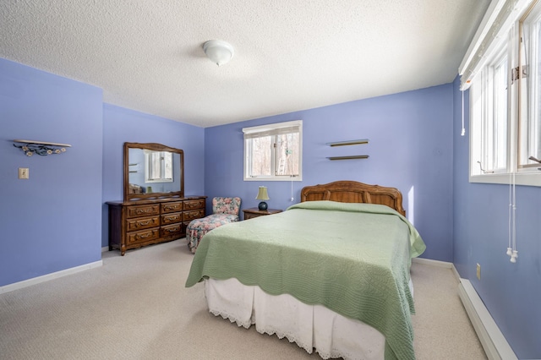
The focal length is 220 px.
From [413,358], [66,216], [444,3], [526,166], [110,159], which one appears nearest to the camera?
[413,358]

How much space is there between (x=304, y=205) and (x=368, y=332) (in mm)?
2118

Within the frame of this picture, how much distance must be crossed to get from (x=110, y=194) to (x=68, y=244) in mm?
1168

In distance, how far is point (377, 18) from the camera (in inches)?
68.0

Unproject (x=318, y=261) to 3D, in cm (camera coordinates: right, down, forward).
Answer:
(31, 52, 140)

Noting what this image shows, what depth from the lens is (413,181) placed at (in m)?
3.12

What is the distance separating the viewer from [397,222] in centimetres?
238

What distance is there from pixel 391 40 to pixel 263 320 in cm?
264

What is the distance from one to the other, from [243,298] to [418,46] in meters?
2.79

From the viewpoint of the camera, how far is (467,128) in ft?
7.70

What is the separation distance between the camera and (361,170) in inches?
136

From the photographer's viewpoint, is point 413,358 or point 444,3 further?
point 444,3

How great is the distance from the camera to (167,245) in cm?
401

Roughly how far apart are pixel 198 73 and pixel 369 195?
2.91m

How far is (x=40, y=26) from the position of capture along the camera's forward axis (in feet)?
6.00

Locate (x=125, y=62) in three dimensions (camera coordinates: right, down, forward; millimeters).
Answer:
(-1588, -1282, 2391)

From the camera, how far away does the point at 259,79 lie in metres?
2.80

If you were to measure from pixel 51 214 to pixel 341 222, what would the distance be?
3.40 meters

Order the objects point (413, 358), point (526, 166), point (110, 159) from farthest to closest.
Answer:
point (110, 159) > point (526, 166) > point (413, 358)

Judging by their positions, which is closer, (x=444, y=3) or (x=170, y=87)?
(x=444, y=3)

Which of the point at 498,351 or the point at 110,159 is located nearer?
the point at 498,351

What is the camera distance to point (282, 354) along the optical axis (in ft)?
4.76

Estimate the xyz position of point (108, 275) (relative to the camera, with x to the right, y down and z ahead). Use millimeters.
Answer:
(-2018, 1196, 2721)
